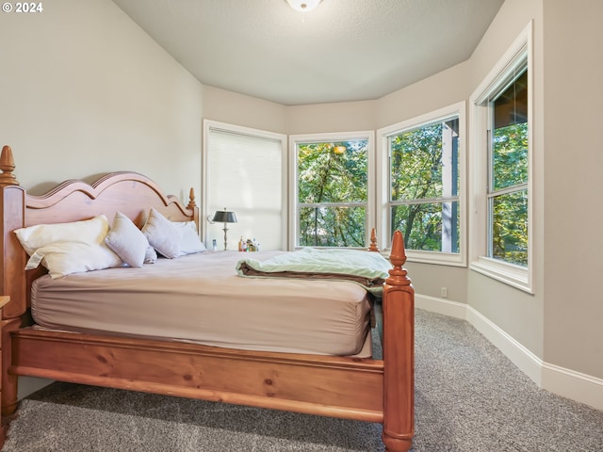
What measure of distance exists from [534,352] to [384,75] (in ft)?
9.89

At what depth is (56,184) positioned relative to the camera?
1.98 metres

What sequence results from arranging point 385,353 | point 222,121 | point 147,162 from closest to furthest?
point 385,353 → point 147,162 → point 222,121

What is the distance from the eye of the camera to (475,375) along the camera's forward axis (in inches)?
79.8

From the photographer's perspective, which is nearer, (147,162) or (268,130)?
(147,162)

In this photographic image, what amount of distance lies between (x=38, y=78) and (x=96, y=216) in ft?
2.88

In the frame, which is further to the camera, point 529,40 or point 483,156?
point 483,156

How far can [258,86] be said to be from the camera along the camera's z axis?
12.6 ft

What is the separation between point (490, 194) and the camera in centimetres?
293

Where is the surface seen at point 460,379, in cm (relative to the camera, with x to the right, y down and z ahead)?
(99, 96, 196)

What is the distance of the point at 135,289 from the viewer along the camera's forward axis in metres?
1.45

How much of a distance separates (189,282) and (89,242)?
845 mm

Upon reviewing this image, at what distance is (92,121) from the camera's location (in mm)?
2254

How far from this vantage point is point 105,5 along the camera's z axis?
2.37 metres

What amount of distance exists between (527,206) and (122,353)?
2.69 m

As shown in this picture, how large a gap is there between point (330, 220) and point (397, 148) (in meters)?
1.31

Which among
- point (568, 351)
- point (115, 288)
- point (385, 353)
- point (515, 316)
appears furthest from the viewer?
point (515, 316)

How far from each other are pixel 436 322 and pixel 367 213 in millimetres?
1658

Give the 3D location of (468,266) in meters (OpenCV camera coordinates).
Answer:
(1.73, 0.42, 3.24)

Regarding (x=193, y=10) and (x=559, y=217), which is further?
(x=193, y=10)

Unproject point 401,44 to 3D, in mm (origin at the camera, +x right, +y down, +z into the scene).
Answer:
(950, -1717, 2969)

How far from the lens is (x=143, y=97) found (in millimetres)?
2793

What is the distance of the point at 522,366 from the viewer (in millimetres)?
2086
